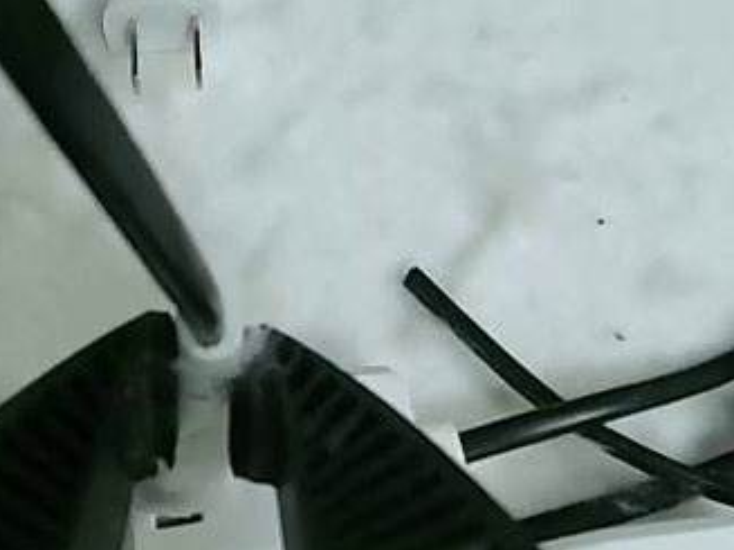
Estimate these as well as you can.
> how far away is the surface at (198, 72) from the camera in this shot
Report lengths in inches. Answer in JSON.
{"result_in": 8}
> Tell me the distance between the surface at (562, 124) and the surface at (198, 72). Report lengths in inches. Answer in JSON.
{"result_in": 3}
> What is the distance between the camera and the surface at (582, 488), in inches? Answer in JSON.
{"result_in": 7}
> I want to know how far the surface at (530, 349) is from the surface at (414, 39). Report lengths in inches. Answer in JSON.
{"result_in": 3}
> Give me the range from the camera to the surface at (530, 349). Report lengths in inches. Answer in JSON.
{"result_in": 8}
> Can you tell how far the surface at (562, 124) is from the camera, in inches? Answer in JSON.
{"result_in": 8}
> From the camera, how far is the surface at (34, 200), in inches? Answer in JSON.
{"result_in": 7}
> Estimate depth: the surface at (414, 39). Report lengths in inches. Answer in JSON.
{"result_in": 8}
